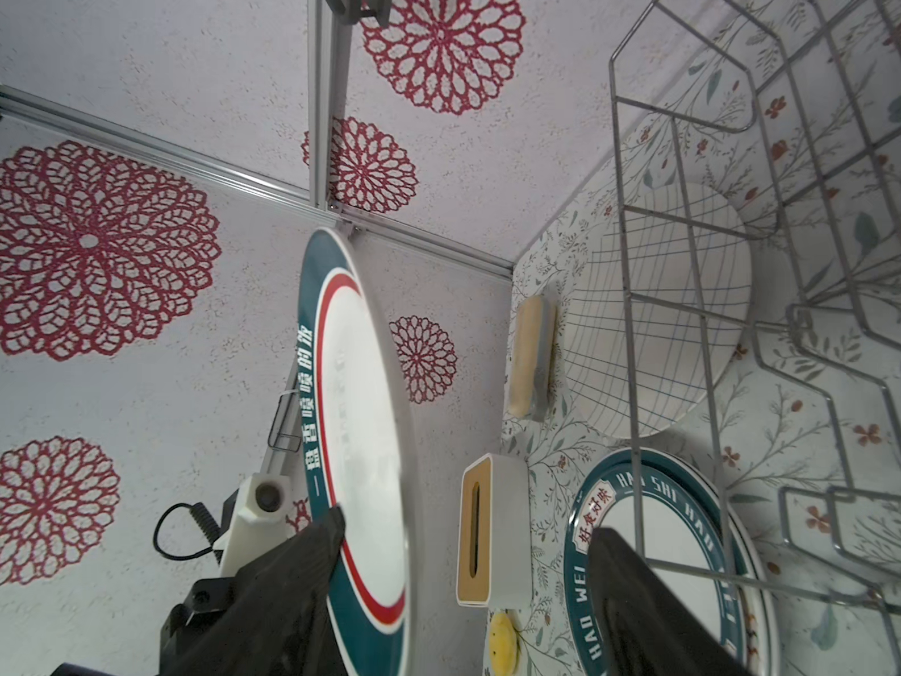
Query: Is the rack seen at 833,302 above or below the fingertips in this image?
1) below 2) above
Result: 2) above
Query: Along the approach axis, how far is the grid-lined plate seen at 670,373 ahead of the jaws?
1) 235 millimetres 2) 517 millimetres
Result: 1) 235 millimetres
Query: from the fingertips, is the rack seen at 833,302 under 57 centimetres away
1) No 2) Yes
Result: 2) Yes
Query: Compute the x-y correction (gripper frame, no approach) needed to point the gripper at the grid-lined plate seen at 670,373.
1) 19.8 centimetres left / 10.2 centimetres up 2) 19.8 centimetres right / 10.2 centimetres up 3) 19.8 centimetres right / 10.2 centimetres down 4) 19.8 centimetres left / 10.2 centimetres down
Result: 3) 19.8 centimetres right / 10.2 centimetres down
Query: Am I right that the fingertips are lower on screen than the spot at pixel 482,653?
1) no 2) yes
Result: 1) no
